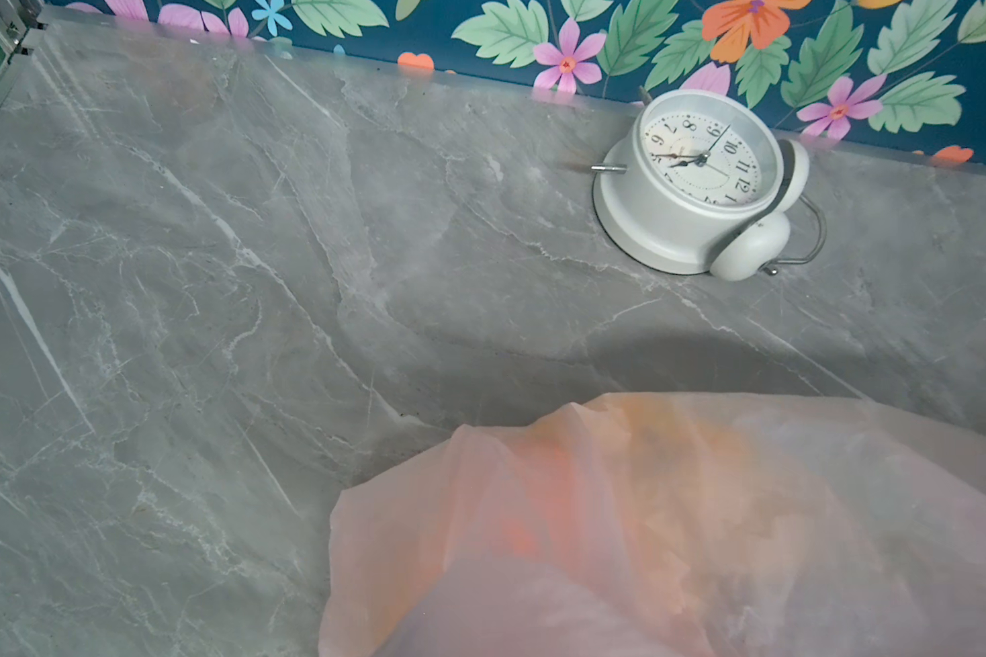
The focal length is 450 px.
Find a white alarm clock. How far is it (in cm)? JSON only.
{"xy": [704, 190], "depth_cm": 29.9}
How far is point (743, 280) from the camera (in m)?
0.334
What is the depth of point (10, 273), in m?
0.288
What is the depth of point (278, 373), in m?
0.280
